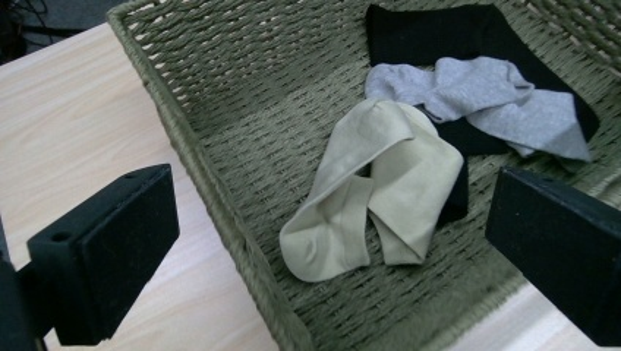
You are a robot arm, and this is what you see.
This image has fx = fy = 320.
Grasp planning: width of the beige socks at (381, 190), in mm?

100 millimetres

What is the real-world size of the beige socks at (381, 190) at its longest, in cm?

It's about 14.8 centimetres long.

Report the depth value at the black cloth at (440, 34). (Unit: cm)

Roughly 32.5 centimetres.

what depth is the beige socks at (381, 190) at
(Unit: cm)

I'd say 24.5 centimetres.

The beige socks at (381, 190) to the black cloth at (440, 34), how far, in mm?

Approximately 193 millimetres.

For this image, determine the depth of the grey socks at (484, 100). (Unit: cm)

Approximately 26.5 centimetres.

